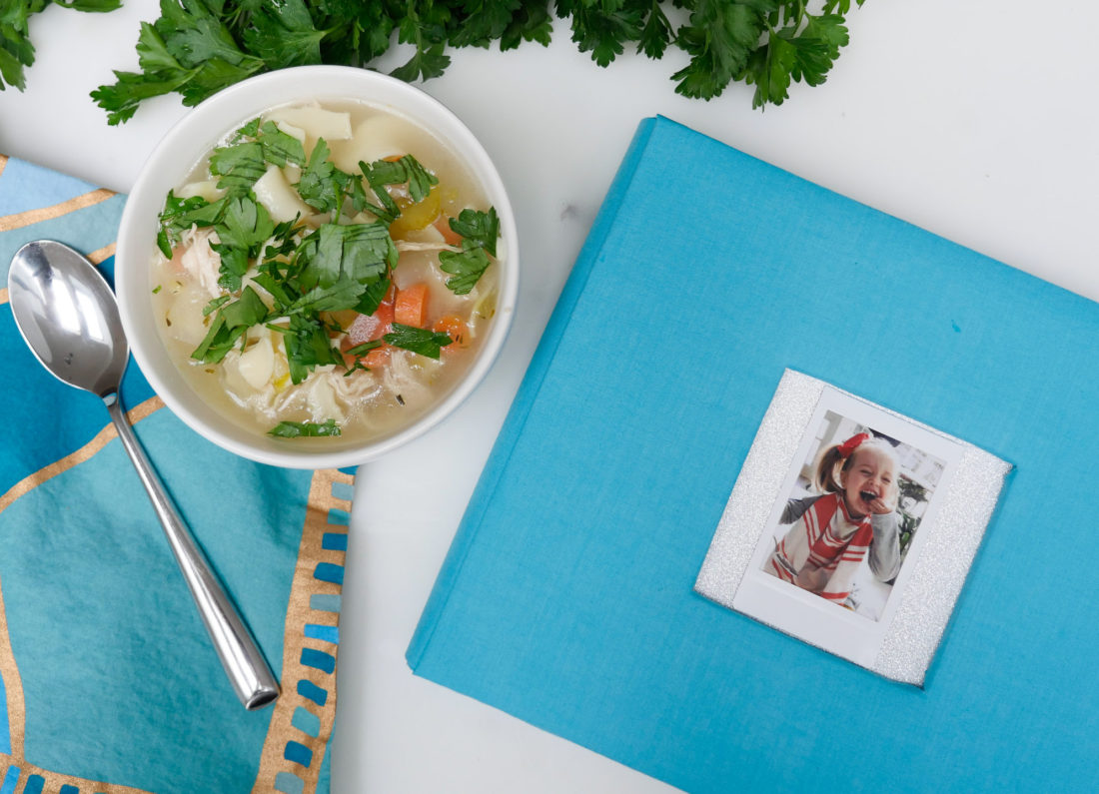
### Is it the bowl of soup located at (317,267) or the metal spoon located at (97,366) that's closer to the camera?
the bowl of soup

### is the camera less than 500 millimetres away from the white bowl located at (184,162)
yes

### In this picture, how far from the camera is the spot at (637,673)?
353 millimetres

### What is the direct line distance between the metal spoon located at (97,366) and the white bowl located at (184,162)?
90 millimetres

### Can you estimate how far the spot at (844,679) is from the bowl of soup located at (317,267)?
225 millimetres

